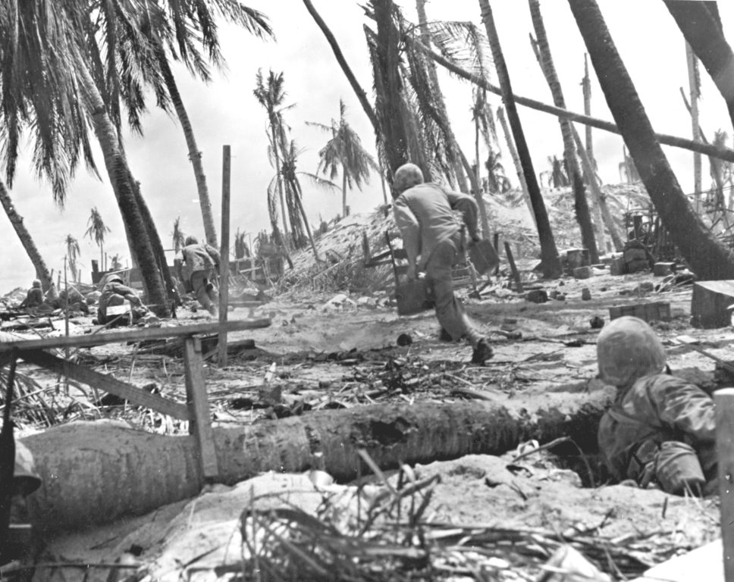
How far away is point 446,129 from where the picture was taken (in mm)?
17766

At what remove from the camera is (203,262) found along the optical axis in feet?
38.9

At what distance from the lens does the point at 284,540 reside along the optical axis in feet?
4.51

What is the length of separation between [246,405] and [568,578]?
128 inches

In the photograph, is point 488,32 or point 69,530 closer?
point 69,530

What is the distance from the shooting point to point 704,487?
2.62 meters

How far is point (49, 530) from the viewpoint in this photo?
2.92 meters

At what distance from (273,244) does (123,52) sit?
71.3 ft

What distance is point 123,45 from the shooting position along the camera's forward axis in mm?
16984

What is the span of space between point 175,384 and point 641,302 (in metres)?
6.11

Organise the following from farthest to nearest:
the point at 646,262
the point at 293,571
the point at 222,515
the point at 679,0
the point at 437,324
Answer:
the point at 646,262 > the point at 437,324 > the point at 679,0 > the point at 222,515 > the point at 293,571

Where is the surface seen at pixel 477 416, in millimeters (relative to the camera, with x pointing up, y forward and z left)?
(-674, 3625, -593)

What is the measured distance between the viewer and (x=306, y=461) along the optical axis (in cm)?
329

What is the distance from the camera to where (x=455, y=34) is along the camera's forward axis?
17297mm

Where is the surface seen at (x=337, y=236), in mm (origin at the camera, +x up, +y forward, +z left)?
(2260, 27734, 1231)

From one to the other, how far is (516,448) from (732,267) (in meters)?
4.37

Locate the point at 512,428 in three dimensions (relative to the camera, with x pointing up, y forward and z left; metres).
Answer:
(-0.74, 3.65, -0.79)

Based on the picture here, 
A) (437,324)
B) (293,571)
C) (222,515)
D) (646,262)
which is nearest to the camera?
(293,571)

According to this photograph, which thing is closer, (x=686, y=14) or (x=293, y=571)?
(x=293, y=571)

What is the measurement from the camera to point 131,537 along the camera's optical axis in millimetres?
2812

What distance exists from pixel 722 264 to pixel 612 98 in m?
2.12

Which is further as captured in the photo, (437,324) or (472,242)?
(437,324)

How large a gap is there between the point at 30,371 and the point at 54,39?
815 centimetres
